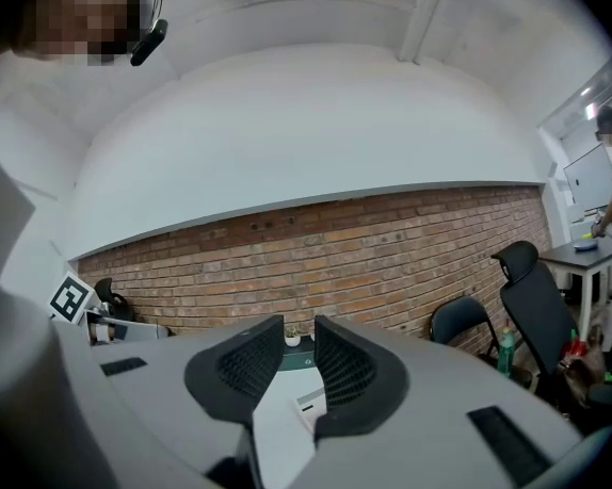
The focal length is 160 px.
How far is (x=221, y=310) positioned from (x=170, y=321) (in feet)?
1.335

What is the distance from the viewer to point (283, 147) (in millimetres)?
730

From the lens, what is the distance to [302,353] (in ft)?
1.805

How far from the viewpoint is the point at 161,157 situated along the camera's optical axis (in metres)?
0.783

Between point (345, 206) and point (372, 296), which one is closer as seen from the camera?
point (372, 296)

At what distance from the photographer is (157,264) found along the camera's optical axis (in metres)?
0.824

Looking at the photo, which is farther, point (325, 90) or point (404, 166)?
point (325, 90)

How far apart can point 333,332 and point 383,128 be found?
103.9cm

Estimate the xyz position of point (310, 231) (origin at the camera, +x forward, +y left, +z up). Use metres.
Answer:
(0.810, -0.024, 0.064)

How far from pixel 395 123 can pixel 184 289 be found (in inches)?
61.75

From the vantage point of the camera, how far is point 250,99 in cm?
80.8

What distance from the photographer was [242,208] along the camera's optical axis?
0.695 m

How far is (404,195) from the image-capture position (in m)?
0.815

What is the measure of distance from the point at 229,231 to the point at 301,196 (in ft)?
1.458

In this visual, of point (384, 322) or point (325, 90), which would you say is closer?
point (384, 322)

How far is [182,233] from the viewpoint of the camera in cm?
84.2

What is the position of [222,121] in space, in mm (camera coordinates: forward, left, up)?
(786, 526, 767)

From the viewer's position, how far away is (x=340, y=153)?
711mm

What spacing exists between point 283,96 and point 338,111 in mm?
383

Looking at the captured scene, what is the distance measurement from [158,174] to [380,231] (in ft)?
4.571

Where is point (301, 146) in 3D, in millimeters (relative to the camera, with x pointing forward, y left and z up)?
(726, 22, 490)
